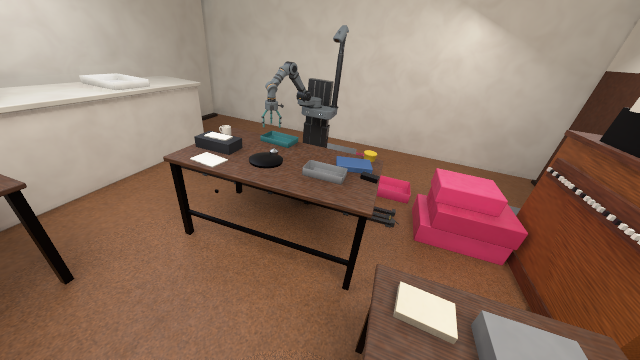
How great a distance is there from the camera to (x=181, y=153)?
179.7cm

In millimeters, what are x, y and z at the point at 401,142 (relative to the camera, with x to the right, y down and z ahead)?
(1528, -703, 4411)

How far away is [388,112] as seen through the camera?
4248mm

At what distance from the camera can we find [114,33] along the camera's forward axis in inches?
123.20

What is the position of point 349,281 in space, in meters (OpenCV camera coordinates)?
(0.217, 0.748, 1.734)

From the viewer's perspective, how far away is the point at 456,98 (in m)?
3.83

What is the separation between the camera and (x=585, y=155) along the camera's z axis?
1655 millimetres

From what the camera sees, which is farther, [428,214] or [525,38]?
[525,38]

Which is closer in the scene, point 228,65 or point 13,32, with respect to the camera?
point 13,32

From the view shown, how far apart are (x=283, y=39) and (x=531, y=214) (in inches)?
172.21

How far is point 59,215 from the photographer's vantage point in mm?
2137

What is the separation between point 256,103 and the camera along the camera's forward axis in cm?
497.5

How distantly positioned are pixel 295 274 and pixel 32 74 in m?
3.51

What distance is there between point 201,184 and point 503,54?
14.871 ft

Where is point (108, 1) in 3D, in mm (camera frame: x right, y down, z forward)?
(-2685, -2266, 2987)

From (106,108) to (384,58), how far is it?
3.80m

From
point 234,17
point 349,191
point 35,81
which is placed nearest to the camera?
point 349,191

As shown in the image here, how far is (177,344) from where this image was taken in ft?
4.47

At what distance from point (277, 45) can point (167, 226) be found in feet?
12.04

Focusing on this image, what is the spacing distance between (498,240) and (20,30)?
5.02 metres

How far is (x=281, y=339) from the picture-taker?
1.44 meters

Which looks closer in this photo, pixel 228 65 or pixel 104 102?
pixel 104 102

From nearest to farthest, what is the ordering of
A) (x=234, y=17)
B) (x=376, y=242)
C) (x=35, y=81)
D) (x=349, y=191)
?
(x=349, y=191) → (x=376, y=242) → (x=35, y=81) → (x=234, y=17)
